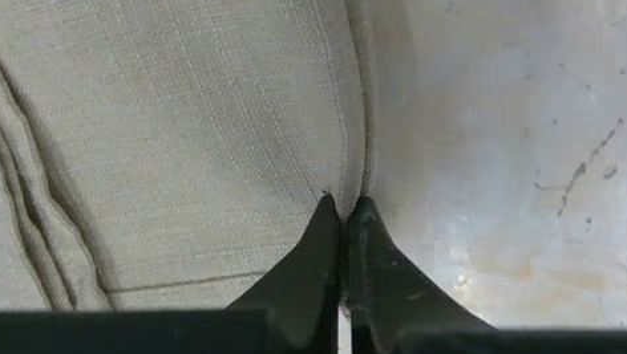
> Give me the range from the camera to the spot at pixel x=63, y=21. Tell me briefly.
140 mm.
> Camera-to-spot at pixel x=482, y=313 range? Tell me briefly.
Approximately 179 mm.
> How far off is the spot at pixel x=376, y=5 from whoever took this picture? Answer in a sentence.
That's 129 mm.
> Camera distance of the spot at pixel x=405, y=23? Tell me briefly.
130 mm or so.
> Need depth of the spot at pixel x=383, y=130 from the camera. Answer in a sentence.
The depth is 147 mm.
